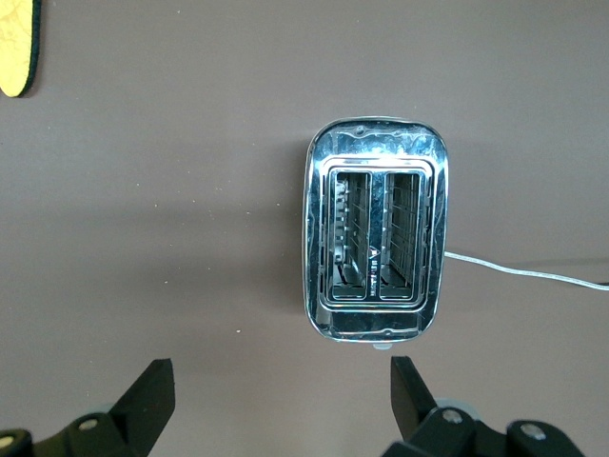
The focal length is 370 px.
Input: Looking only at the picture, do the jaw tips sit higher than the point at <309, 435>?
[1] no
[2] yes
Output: [2] yes
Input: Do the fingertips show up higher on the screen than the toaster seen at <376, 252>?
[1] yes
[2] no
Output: [2] no
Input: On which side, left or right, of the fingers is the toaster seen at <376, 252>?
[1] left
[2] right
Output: [2] right
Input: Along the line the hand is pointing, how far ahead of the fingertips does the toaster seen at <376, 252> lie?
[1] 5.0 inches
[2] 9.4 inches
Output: [2] 9.4 inches
